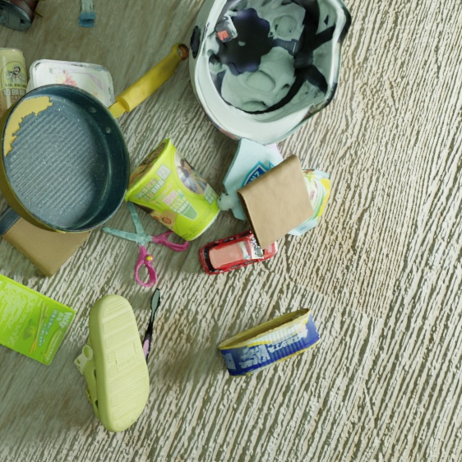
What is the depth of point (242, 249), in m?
1.100
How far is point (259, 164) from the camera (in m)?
1.081
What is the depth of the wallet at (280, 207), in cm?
107.4
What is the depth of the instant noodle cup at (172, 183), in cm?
108.7
